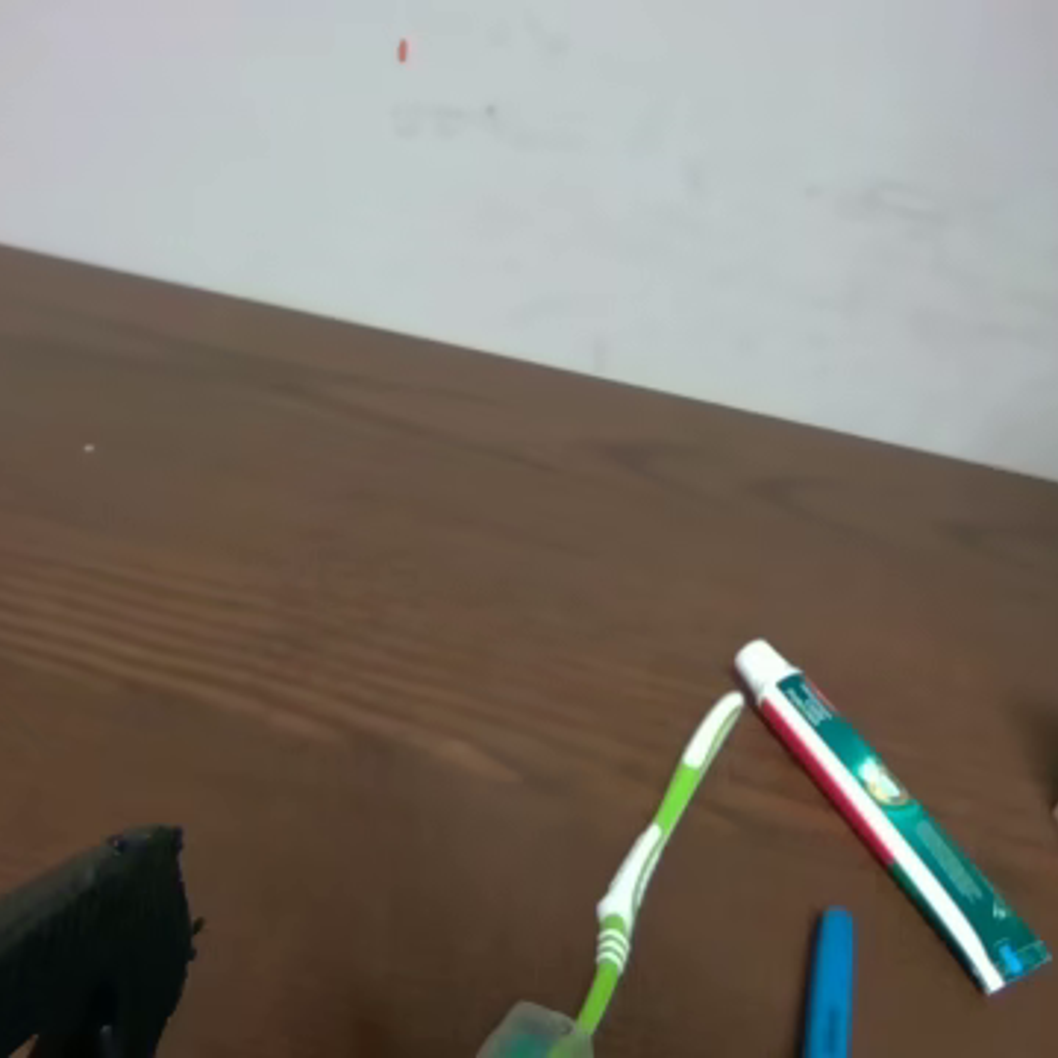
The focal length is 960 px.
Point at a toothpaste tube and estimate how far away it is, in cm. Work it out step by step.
Position in the image: (947, 886)
Edge pixels: (741, 650), (1020, 976)
Size in pixels = sqrt((1020 - 741)**2 + (976 - 650)**2) = 429 px
Physical size ~ 14.3 cm
Distance from the camera = focal length * physical size / size in pixels = 960 * 14.3 / 429 = 32.0 cm
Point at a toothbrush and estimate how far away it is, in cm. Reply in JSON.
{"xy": [621, 906], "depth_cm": 27.7}
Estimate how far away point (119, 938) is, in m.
0.08
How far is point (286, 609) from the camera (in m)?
0.37
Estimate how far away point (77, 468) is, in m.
0.42
